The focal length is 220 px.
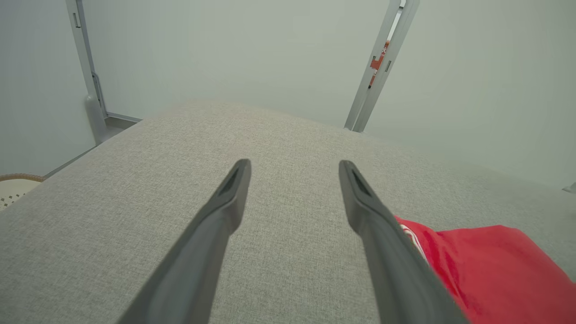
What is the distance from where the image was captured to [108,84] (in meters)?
0.855

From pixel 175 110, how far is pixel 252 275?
0.369m

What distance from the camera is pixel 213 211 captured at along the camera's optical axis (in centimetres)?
7.5

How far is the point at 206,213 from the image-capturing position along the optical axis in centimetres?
7.4

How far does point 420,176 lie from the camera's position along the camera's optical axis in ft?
1.248

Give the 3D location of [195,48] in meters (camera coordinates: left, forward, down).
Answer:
(0.318, 0.753, -0.369)

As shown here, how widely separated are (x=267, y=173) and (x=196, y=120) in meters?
0.195

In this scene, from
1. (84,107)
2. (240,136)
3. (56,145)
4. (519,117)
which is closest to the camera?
(240,136)

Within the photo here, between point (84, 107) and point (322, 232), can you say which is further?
point (84, 107)

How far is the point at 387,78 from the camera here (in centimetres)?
73.7

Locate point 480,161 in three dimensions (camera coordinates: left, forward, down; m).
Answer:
(-0.764, 0.847, 0.025)

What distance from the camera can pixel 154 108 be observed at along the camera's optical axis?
0.887m

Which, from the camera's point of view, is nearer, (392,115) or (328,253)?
(328,253)

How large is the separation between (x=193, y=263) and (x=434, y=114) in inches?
36.36

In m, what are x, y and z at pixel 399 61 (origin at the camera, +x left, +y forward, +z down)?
(-0.363, 0.705, -0.304)

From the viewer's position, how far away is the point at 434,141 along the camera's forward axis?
0.830 meters

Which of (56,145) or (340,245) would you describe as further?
(56,145)

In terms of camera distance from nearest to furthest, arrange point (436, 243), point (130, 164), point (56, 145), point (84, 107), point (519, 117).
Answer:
point (436, 243) < point (130, 164) < point (56, 145) < point (84, 107) < point (519, 117)

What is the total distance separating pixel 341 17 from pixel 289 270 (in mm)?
715

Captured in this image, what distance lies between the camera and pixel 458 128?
2.600 feet

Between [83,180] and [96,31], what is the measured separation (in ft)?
2.689

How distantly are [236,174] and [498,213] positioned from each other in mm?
438

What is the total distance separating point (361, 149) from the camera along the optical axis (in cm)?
42.2
